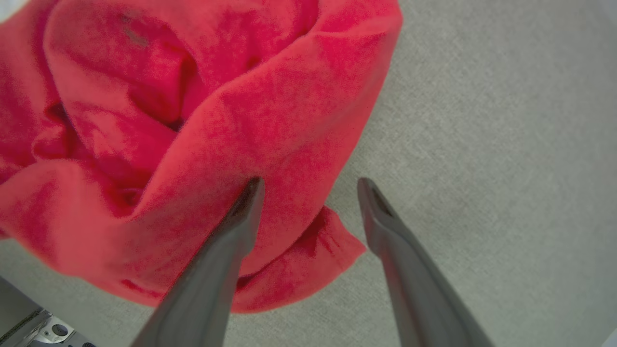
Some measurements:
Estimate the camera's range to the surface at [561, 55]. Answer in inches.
About 6.5 inches
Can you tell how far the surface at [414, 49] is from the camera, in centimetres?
About 14.5 centimetres
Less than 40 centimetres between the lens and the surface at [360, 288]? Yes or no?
Yes
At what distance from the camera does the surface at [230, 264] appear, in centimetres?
About 7.1 centimetres
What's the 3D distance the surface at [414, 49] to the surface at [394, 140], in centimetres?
About 5.7 centimetres
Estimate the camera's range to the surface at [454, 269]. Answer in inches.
About 6.8 inches
